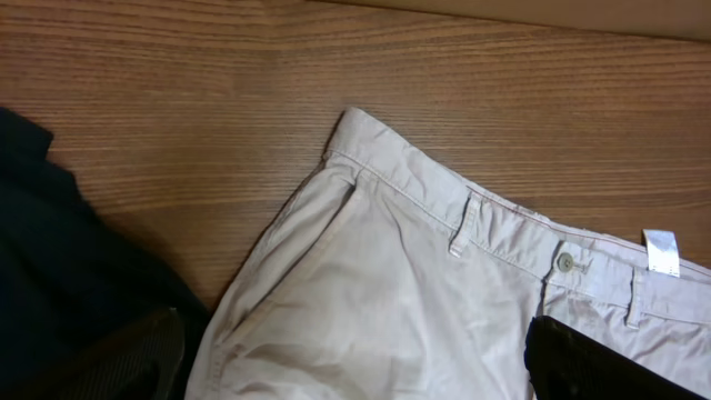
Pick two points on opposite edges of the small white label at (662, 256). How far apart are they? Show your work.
True span ≈ 4.3 cm
Edges: (659, 230), (665, 274)
Span in the image = √((665 − 659)² + (274 − 230)²) = 44 px
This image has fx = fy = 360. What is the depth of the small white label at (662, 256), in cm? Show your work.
Distance = focal length × true span / span in the image = 360 × 4.3 / 44 = 35.2 cm
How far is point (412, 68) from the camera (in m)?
0.313
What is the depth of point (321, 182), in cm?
28.7
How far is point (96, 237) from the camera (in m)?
0.247
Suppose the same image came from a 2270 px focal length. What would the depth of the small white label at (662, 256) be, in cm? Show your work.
Distance = focal length × true span / span in the image = 2270 × 4.3 / 44 = 221.8 cm
